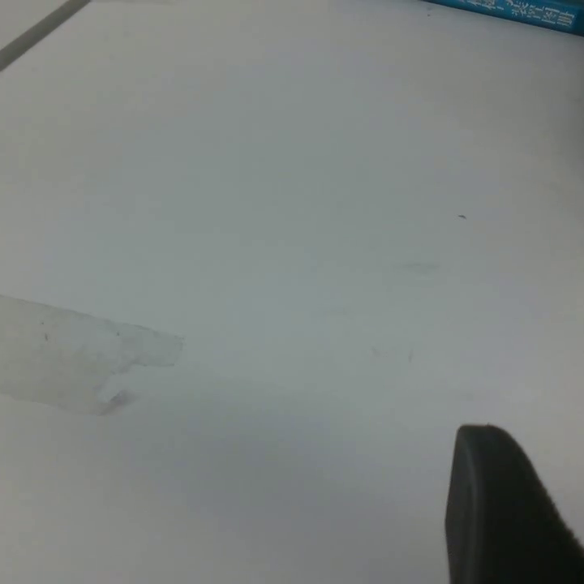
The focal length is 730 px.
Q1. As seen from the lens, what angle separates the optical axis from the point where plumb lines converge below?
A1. 48°

